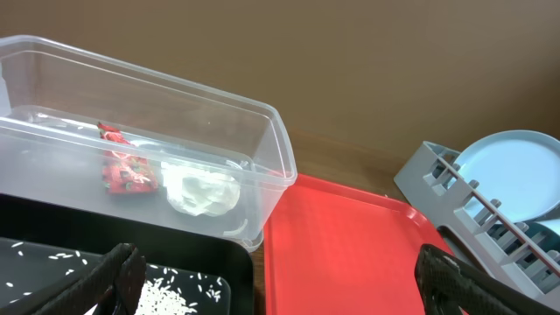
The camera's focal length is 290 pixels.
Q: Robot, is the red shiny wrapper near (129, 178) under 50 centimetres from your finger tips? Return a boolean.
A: true
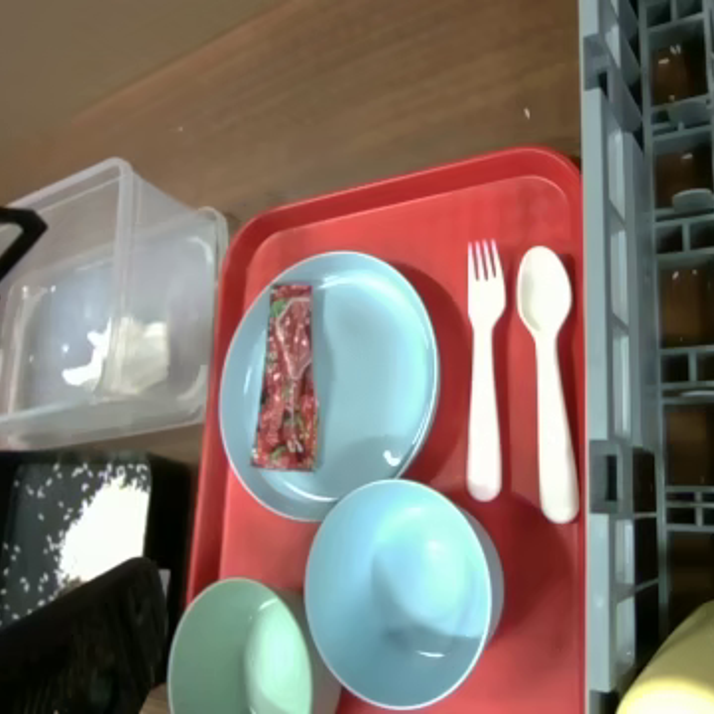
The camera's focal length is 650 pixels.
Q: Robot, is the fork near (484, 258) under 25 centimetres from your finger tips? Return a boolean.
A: false
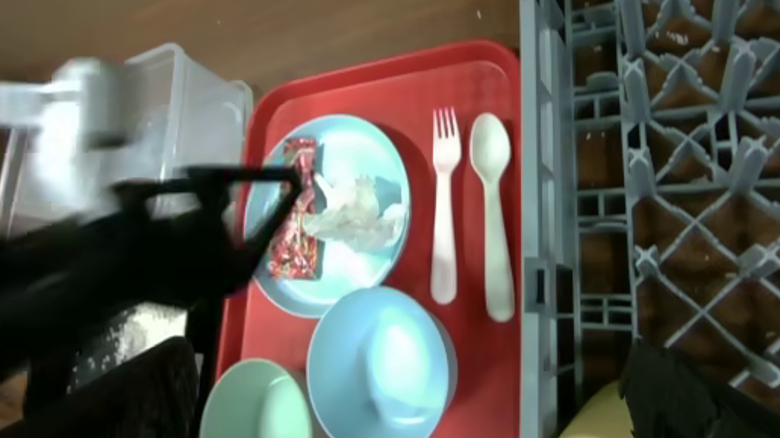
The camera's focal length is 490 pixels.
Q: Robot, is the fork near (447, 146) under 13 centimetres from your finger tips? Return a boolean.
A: false
